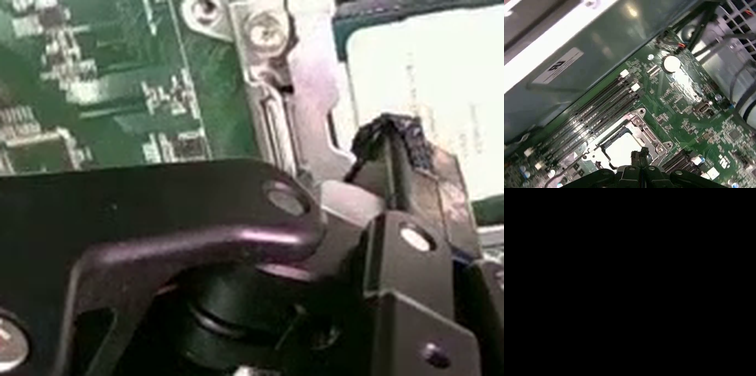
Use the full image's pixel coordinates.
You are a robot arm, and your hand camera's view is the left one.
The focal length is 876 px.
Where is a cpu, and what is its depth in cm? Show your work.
Pixel: (461, 88)
Opposite edges: (438, 14), (473, 198)
Apparent size = sqrt((473 - 438)^2 + (198 - 14)^2) = 187 px
True size: about 4.2 cm
Depth = focal length * true size / apparent size = 876 * 4.2 / 187 = 19.7 cm
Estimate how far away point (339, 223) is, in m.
0.131
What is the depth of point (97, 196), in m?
0.097
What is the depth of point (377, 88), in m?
0.185
